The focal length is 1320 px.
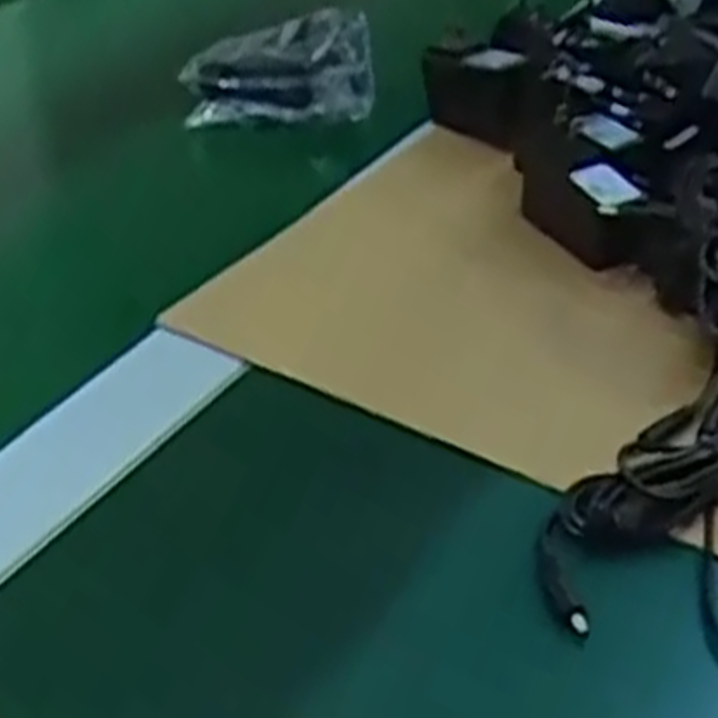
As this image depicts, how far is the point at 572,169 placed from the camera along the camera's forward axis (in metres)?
0.64

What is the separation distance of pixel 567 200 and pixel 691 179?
0.07 meters

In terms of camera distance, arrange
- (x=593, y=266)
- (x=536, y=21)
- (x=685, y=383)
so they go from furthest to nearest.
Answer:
(x=536, y=21) > (x=593, y=266) > (x=685, y=383)

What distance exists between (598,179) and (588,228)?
0.085 feet

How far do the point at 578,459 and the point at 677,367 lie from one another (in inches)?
2.43

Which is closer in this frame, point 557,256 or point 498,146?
point 557,256

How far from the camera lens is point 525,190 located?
2.231 ft

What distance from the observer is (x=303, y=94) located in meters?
0.81

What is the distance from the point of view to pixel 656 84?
704 millimetres

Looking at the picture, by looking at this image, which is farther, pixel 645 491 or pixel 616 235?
pixel 616 235

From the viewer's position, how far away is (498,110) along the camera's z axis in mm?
707

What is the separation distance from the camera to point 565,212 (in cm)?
63.0

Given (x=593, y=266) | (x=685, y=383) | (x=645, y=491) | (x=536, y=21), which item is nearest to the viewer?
(x=645, y=491)

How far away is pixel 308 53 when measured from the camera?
31.33 inches

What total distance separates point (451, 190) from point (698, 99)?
133mm

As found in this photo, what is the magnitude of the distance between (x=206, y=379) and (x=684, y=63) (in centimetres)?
28.5

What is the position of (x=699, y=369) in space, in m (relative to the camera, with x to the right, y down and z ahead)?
(0.147, 0.005, 0.573)

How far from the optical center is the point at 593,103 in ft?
2.25

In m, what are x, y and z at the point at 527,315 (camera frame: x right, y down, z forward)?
(0.076, -0.019, 0.595)

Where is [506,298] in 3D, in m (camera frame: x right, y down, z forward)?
(0.068, -0.028, 0.608)

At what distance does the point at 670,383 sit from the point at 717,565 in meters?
0.12

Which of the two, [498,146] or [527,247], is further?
[498,146]

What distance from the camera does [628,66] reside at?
2.406 feet
